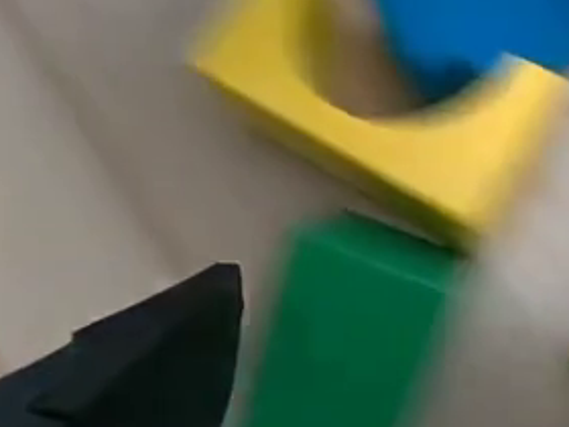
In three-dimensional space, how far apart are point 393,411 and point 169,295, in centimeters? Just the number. 4.0
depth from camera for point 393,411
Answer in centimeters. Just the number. 10.4
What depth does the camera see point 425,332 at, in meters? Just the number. 0.102
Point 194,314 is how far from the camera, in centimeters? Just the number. 8.6
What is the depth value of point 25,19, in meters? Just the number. 0.174
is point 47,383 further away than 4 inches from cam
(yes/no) no
